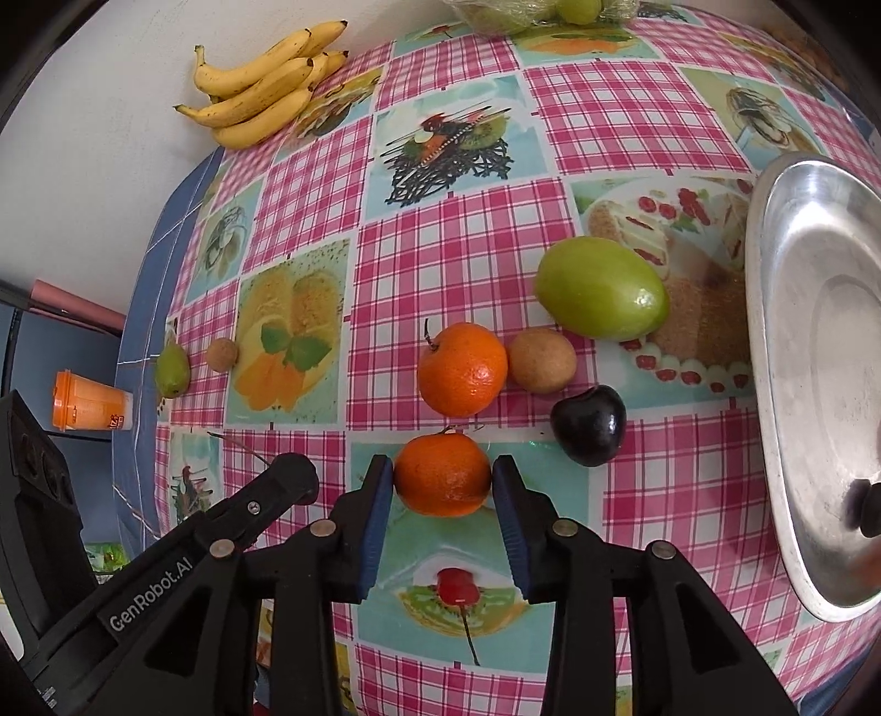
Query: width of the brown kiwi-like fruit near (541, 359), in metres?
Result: My estimate is 0.026 metres.
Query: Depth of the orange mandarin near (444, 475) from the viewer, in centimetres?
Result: About 11.3 centimetres from the camera.
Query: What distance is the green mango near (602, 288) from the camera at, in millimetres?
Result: About 104 millimetres from the camera.
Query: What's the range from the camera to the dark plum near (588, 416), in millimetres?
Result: It's about 110 millimetres away.
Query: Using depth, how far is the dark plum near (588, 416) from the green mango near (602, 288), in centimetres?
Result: Close to 4.5 centimetres.
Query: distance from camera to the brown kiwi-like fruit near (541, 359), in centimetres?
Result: 12.0 centimetres or so.
